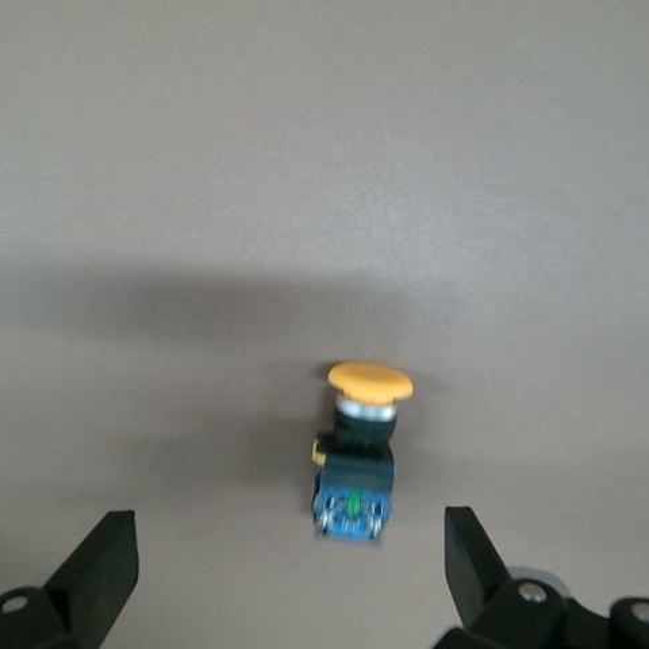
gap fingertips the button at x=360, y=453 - 80 mm
